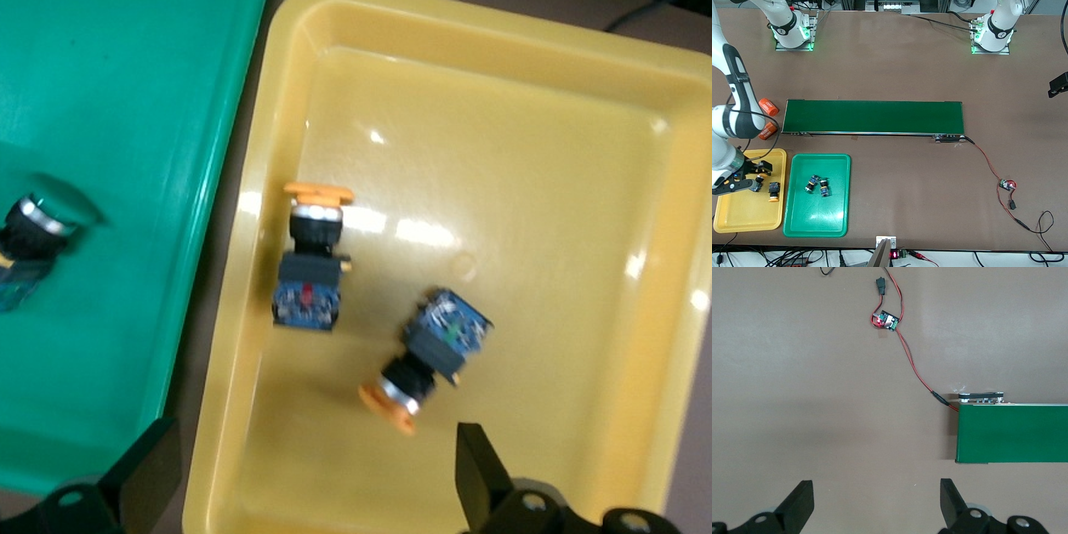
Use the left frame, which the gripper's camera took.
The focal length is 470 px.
Tell me the distance from the camera to the yellow tray at (641, 189). [centimeters] Answer: I'd estimate 28.4 cm.
Is the spot at (409, 267) less than 40 cm out from the lens? Answer: Yes.
Is the spot at (70, 201) in excess of 20 cm from the lens? Answer: Yes.
Depth to the spot at (412, 26), please. [centimeters] Answer: It's about 25.1 cm away.
Tell me how far into the scene the spot at (147, 204) sits, measured from the camera. [centimeters] Answer: The depth is 27.3 cm.
